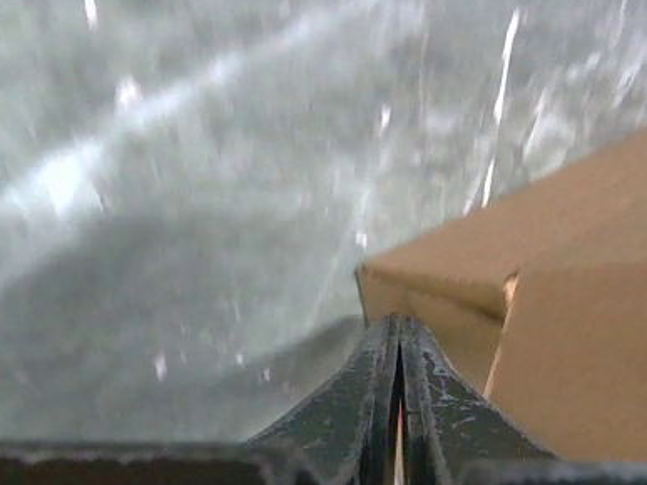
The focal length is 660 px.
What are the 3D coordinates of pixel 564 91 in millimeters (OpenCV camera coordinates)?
(75, -47, 198)

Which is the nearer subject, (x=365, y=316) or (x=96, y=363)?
(x=96, y=363)

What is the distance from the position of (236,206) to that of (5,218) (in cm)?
4.3

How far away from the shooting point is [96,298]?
13.1 cm

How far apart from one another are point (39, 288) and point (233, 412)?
52 mm

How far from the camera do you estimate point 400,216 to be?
0.170 m

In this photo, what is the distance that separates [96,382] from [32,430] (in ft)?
0.045

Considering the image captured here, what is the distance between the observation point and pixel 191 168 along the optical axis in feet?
0.448

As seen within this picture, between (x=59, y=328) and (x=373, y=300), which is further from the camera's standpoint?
(x=373, y=300)

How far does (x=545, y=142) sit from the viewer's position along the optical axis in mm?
197

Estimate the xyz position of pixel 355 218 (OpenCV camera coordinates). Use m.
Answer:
(0.008, -0.006, 0.162)

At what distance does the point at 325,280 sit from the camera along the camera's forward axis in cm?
16.1

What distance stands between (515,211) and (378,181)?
0.039m

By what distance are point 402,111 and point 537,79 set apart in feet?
0.176

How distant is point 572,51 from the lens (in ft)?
0.645

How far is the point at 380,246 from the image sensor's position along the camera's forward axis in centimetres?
16.8

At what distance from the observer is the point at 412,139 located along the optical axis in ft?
0.549

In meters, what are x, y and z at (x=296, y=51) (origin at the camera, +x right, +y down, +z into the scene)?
(-0.005, -0.041, 0.144)

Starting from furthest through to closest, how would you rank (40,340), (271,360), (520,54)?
(520,54), (271,360), (40,340)

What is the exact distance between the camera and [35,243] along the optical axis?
12.3cm

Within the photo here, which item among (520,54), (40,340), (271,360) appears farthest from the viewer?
(520,54)

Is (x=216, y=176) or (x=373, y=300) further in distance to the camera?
(x=373, y=300)

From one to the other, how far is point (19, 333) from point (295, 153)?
0.214 ft
